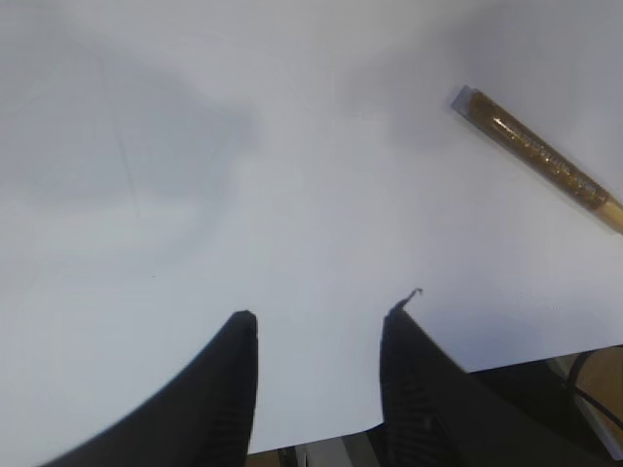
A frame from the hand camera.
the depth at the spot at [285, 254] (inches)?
About 10.4 inches.
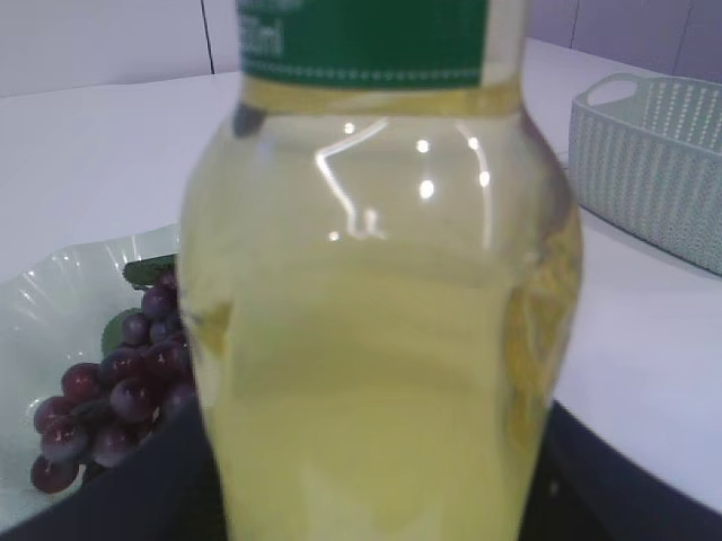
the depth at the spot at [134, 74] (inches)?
About 35.1 inches.
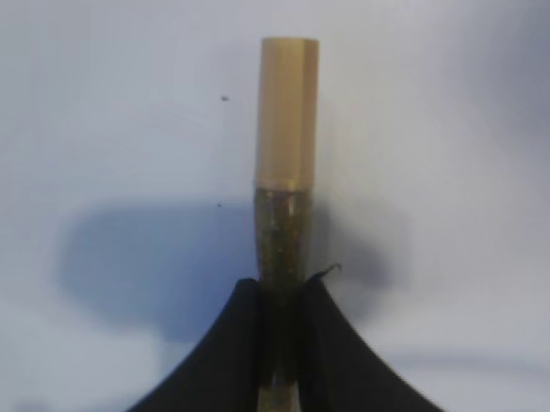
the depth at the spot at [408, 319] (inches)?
About 4.9 inches.
